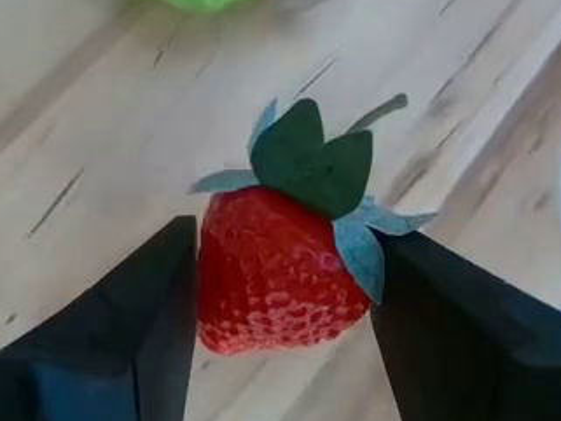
The lateral shift required before the jaws line up with the strawberry at (271, 262) is 0.3 centimeters left.
